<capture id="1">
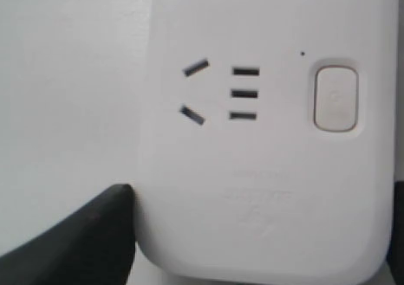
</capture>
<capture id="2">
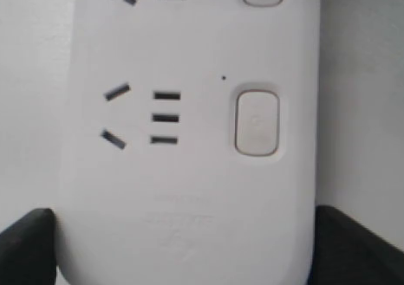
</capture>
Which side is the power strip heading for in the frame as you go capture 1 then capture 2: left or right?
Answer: Left.
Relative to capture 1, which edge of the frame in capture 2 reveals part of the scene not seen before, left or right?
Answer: Right.
